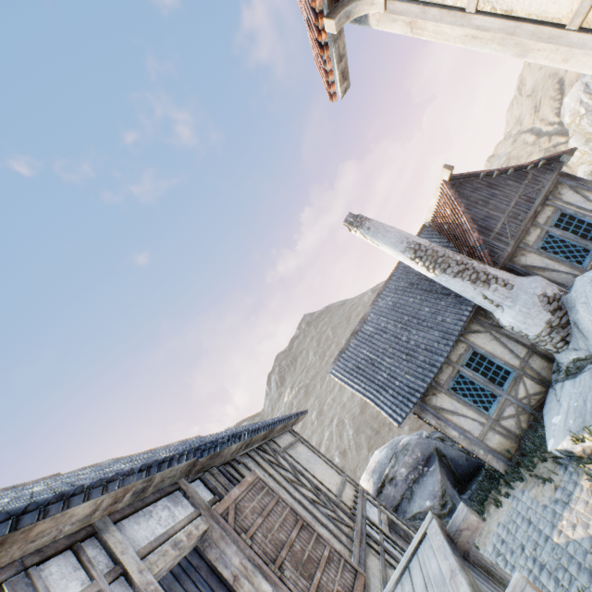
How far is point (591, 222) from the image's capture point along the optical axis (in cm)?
905

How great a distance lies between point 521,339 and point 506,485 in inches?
164

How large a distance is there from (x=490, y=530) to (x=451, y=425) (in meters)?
2.57

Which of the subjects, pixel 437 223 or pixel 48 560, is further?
pixel 437 223

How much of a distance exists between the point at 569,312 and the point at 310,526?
26.8 feet

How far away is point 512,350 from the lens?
9.12 m

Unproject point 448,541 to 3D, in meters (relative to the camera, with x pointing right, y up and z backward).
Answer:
(1.51, -2.44, -2.94)

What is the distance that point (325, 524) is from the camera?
5.78m

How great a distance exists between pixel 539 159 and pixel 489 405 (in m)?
7.94

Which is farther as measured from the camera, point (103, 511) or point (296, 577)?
point (296, 577)

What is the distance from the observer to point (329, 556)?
169 inches

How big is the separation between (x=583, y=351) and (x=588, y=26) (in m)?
7.66

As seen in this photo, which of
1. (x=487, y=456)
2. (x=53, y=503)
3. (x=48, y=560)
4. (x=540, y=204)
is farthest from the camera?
(x=540, y=204)

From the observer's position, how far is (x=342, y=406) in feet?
183

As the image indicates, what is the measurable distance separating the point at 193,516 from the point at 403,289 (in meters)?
10.3

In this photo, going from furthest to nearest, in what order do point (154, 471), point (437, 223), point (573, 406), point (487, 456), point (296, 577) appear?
point (437, 223) → point (487, 456) → point (573, 406) → point (296, 577) → point (154, 471)

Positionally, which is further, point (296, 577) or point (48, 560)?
point (296, 577)

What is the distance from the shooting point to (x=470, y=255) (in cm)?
1000

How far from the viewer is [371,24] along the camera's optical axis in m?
3.70

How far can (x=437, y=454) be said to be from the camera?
10.3 m

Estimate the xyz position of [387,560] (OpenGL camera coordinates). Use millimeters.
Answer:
(1863, -5398, -6051)

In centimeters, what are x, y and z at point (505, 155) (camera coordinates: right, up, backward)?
(3760, 2515, -5312)

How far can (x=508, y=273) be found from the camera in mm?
8758
